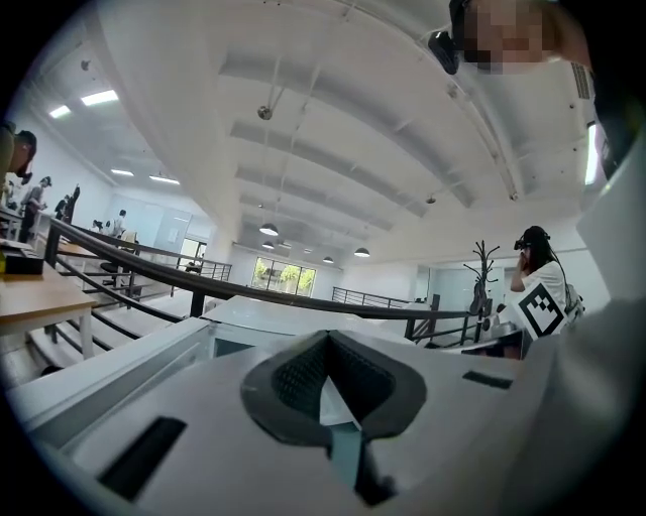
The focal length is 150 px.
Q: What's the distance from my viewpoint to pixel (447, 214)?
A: Looks like 372.8 cm.
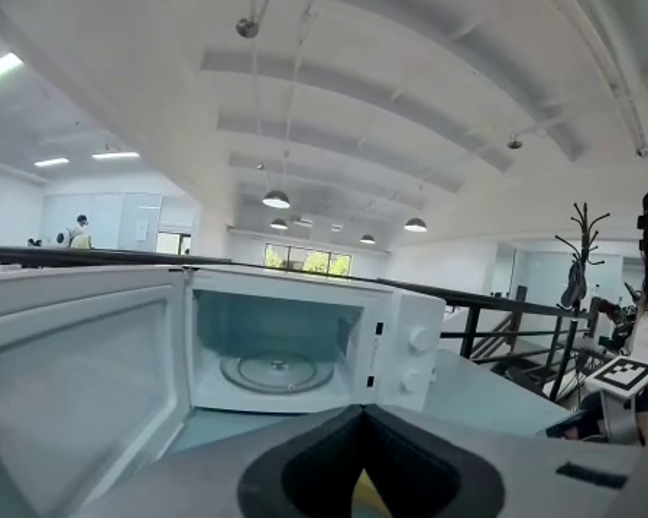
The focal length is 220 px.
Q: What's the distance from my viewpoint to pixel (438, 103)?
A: Looks like 279.8 cm.
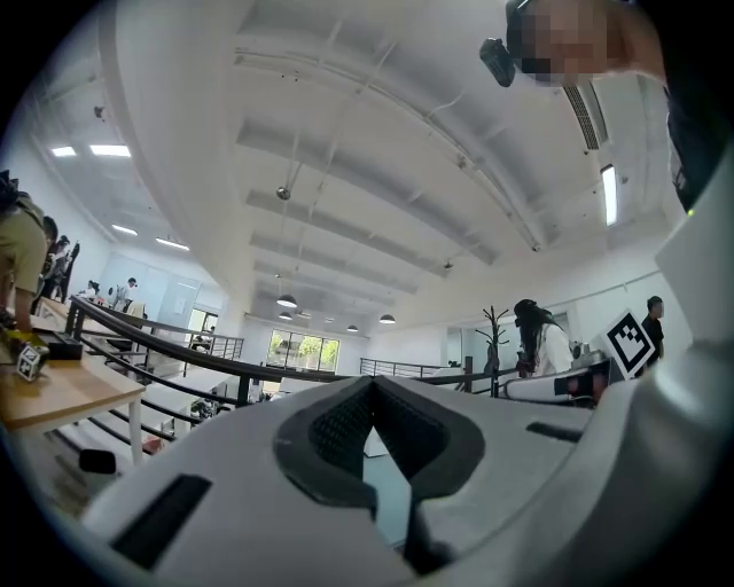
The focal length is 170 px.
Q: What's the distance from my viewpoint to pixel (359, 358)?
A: Looks like 623.9 cm.
